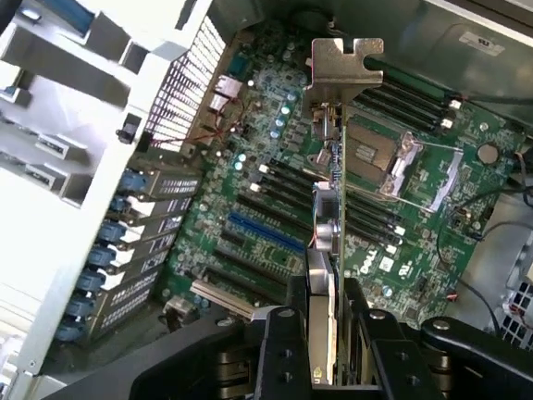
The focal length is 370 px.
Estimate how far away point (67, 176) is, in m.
0.402
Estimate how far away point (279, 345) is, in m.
0.089
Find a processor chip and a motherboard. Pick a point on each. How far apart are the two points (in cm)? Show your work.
Processor chip: pixel (371, 151), depth ≈ 37.2 cm
Motherboard: pixel (427, 151), depth ≈ 37.0 cm
Gap in the image plane ≈ 5.6 cm
Depth gap = 37.2 - 37.0 = 0.2 cm
Total distance = sqrt(gap in the image plane^2 + depth gap^2) = sqrt(5.6^2 + 0.2^2) = 5.6 cm
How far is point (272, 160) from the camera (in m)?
0.362
